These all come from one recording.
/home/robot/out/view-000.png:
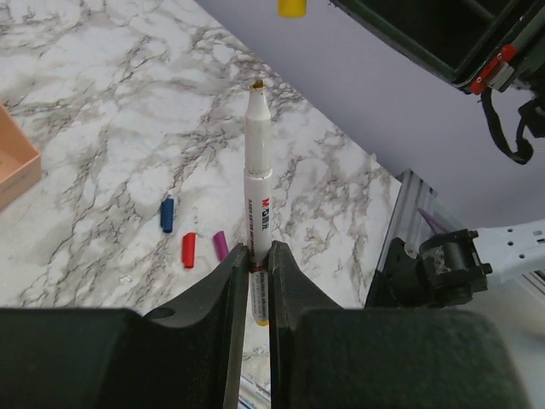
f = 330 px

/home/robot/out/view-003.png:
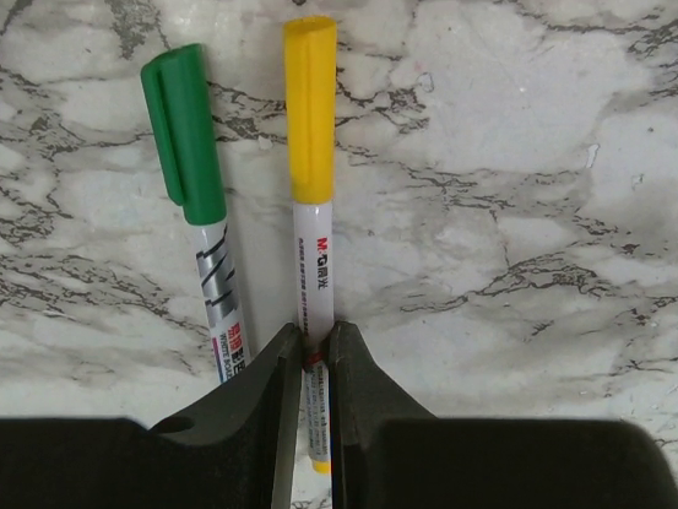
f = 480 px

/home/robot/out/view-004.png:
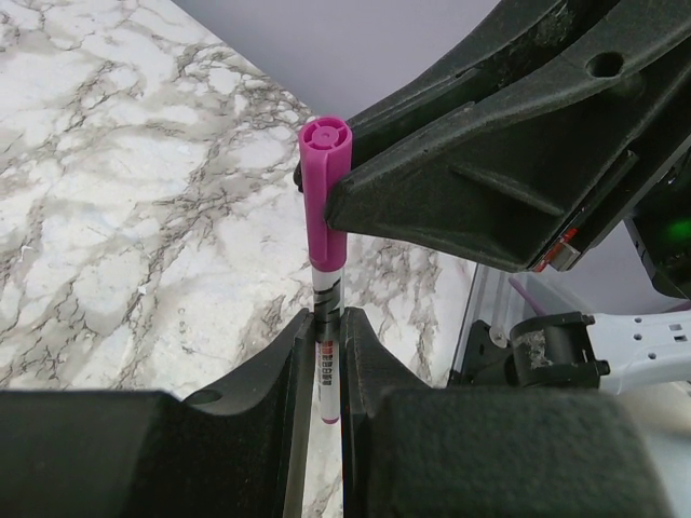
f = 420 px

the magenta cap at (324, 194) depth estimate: 10.2 centimetres
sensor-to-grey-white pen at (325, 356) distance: 15.3 centimetres
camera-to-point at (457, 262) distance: 59.9 centimetres
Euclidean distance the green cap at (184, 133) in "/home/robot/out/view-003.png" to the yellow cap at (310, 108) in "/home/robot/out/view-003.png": 3.3 centimetres
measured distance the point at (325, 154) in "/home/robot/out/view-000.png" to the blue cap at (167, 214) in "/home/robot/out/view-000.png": 33.2 centimetres
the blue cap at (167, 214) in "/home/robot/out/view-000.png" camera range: 38.8 centimetres
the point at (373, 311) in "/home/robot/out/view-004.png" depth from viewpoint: 47.6 centimetres
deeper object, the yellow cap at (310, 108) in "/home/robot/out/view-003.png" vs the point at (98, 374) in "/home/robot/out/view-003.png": the point at (98, 374) in "/home/robot/out/view-003.png"
